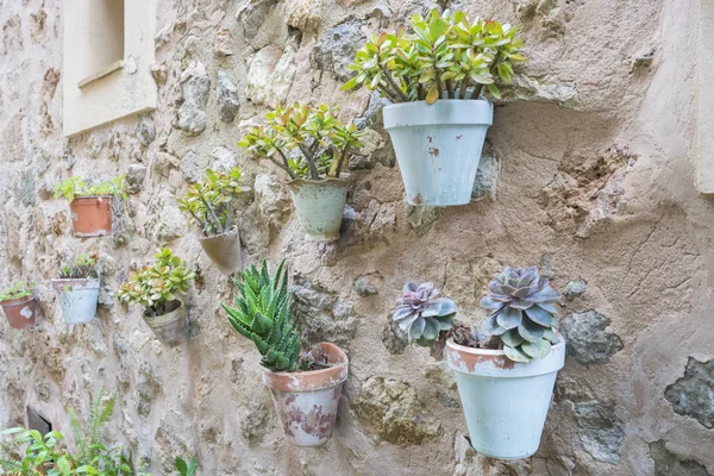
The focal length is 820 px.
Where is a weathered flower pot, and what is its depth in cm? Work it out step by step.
Position in the image: (505, 398)
Edge pixels: (488, 350), (524, 457)
Size in pixels = √((524 - 488)² + (457 - 350)²) = 113 px
Physical size ≈ 16.8 cm
Depth = focal length × physical size / size in pixels = 820 × 16.8 / 113 = 121.9 cm
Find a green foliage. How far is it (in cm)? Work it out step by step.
Position in the image: (437, 60)
Edge pixels: (351, 69), (520, 48)
Size in pixels = √((520 - 351)² + (69 - 48)²) = 170 px
Physical size ≈ 26.3 cm
Depth = focal length × physical size / size in pixels = 820 × 26.3 / 170 = 126.9 cm
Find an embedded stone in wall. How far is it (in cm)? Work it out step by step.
Position in the image: (393, 412)
Edge pixels: (359, 392), (436, 437)
Size in pixels = √((436 - 359)² + (437 - 392)²) = 89 px
Physical size ≈ 16.8 cm
Depth = focal length × physical size / size in pixels = 820 × 16.8 / 89 = 154.8 cm
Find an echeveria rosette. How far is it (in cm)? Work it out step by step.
Position in the image: (521, 313)
Edge pixels: (513, 268), (530, 359)
Size in pixels = √((530 - 513)² + (359 - 268)²) = 93 px
Physical size ≈ 13.5 cm
Depth = focal length × physical size / size in pixels = 820 × 13.5 / 93 = 119.0 cm
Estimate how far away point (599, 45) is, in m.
1.276
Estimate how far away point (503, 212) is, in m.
1.395
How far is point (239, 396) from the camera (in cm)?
194.8
